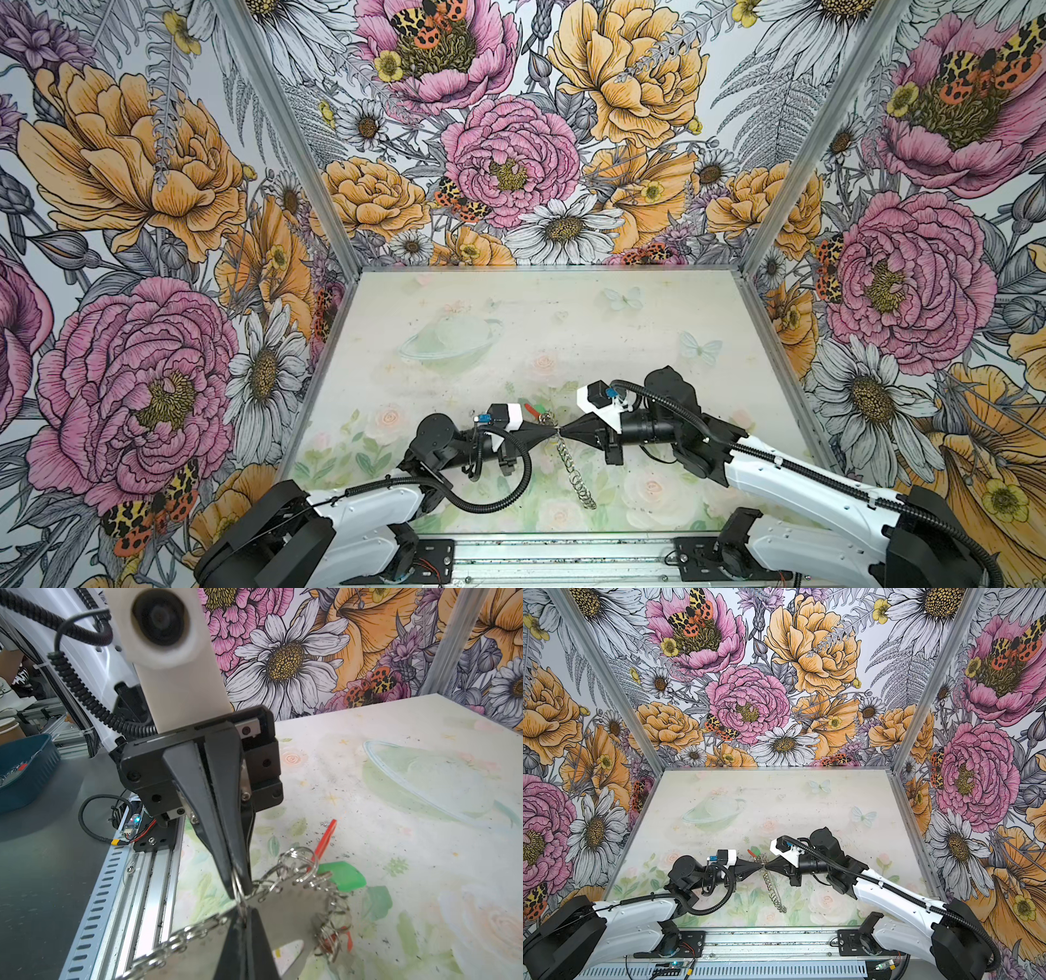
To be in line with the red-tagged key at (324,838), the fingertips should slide 128 millimetres to the right.
